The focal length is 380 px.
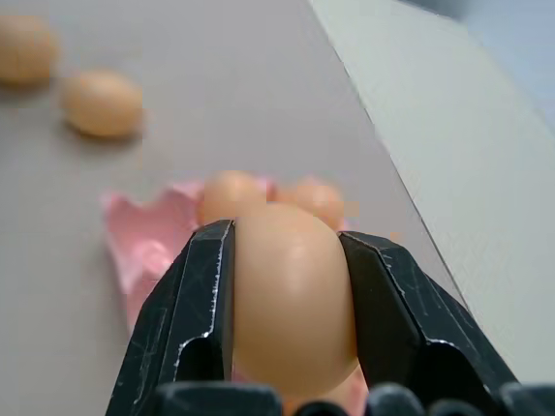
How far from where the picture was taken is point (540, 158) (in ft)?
1.712

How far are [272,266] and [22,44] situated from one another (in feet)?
0.771

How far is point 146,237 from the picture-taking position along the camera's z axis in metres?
0.202

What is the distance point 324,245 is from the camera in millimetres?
92

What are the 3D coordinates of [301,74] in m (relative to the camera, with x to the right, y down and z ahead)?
(0.026, -0.141, 0.407)

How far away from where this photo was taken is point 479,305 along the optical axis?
0.291m

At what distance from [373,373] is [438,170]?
356mm

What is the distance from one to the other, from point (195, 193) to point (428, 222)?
0.213m

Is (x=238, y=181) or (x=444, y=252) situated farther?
(x=444, y=252)

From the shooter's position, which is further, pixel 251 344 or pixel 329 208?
pixel 329 208

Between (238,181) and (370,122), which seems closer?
(238,181)

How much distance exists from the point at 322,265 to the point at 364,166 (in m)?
0.272

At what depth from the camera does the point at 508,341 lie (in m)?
0.278

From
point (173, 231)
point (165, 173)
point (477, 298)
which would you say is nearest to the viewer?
point (173, 231)

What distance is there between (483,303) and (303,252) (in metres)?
0.264

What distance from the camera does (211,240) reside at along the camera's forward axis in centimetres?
7.9

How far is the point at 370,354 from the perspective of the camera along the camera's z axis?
76mm

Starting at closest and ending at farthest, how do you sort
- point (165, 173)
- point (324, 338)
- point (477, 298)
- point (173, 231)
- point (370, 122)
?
point (324, 338)
point (173, 231)
point (165, 173)
point (477, 298)
point (370, 122)

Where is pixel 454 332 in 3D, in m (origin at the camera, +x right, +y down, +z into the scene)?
(0.028, 0.020, 0.061)

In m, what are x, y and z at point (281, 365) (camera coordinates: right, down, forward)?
(0.001, 0.033, 0.080)

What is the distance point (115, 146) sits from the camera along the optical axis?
24.5cm

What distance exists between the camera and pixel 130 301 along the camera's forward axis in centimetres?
15.9

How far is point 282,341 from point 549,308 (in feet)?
1.110
